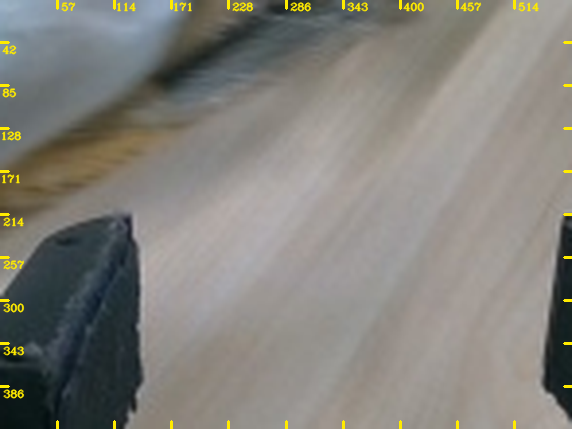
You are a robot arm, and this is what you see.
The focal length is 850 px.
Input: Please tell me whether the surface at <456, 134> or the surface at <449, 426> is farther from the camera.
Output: surface at <456, 134>
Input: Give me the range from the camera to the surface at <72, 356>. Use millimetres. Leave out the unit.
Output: 75
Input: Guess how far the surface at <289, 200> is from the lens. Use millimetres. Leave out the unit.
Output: 218
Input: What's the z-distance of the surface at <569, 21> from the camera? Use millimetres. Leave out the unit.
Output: 264
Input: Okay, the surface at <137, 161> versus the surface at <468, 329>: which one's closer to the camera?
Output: surface at <468, 329>
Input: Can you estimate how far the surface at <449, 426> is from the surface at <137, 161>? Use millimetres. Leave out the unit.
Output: 105
